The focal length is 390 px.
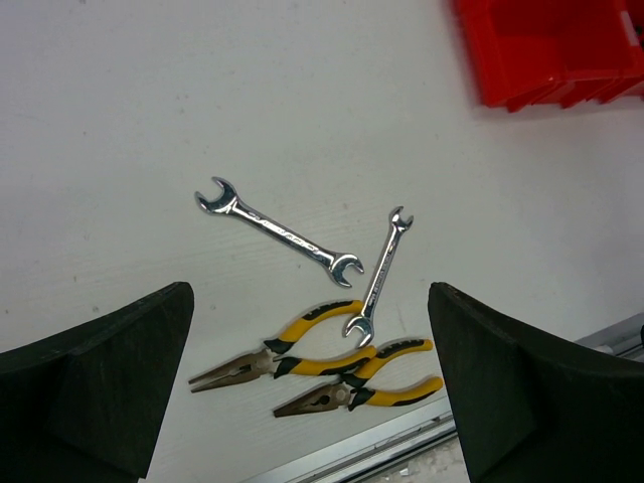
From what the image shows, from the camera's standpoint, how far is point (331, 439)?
34.8cm

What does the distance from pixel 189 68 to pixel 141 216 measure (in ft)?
0.504

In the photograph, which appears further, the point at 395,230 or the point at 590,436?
the point at 395,230

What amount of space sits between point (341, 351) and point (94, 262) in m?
0.227

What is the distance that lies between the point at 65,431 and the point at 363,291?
31.8 centimetres

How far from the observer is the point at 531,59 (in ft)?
1.662

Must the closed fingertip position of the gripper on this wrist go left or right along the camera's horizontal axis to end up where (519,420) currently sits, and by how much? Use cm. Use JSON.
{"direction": "right", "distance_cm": 4.6}

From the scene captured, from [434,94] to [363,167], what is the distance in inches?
5.35

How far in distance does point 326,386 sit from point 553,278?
0.975ft

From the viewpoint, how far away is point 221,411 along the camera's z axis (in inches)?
12.90

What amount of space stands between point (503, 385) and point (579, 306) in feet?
1.474

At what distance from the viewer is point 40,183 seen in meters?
0.322

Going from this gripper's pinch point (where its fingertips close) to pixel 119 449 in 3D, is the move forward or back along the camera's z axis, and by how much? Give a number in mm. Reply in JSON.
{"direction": "back", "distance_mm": 52}

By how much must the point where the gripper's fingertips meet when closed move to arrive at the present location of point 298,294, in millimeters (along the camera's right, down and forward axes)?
(-19, 28, 216)

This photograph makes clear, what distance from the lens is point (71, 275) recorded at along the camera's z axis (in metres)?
0.316

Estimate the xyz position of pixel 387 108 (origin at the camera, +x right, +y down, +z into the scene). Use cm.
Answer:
(6.9, -15.3, 43.3)

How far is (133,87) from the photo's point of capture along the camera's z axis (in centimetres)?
35.8

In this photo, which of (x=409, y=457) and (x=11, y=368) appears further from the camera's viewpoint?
(x=409, y=457)

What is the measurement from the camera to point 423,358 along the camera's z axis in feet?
1.271

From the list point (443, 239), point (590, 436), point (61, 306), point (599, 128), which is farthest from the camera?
point (599, 128)

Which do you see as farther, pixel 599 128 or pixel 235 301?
pixel 599 128

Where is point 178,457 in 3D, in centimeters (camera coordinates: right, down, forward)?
(-11.7, 16.9, 31.2)

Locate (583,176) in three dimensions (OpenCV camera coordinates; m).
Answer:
(0.329, -0.089, 0.495)

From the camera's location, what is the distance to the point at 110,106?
34.9cm

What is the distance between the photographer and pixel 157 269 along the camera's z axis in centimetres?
33.5

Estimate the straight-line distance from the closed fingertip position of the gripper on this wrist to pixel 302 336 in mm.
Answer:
218

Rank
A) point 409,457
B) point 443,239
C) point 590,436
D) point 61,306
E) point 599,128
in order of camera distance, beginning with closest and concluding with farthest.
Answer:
point 590,436
point 61,306
point 409,457
point 443,239
point 599,128
